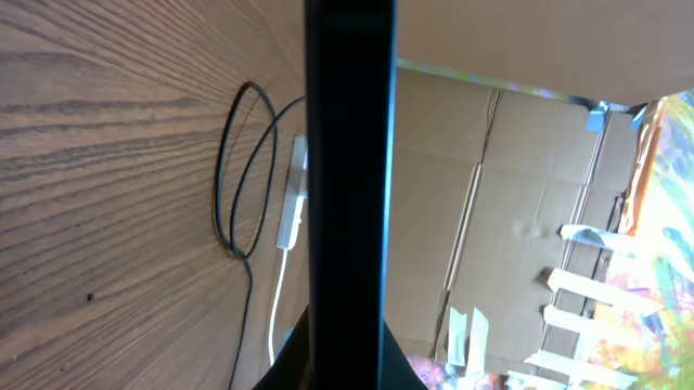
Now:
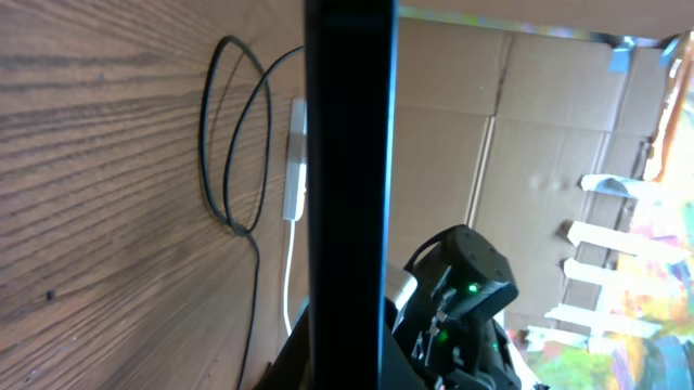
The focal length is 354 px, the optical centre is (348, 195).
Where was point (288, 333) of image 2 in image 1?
on the gripper
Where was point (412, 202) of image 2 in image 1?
[400, 239]
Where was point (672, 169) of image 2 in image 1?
[644, 224]
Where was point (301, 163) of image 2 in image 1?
[299, 195]
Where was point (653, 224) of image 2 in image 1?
[627, 276]
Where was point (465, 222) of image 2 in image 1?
[450, 262]
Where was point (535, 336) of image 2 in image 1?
[514, 381]
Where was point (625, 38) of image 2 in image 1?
[600, 102]
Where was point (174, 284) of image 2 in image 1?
[180, 299]
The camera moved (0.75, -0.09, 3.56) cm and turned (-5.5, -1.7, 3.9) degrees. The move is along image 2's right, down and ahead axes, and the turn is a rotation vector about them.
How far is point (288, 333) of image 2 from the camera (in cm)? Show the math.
Match in image 1: it moves with the camera, so can't triangulate
Depth ≈ 7.3 cm
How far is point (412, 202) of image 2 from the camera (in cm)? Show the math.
Match in image 1: (400, 239)
Lens distortion: small
With the camera's turn undone = (400, 239) rotated by (5.5, 1.7, -3.9) degrees = (412, 201)
Disparity in y = 201 - 202 = -1 px, too small to triangulate
Depth ≈ 99.8 cm
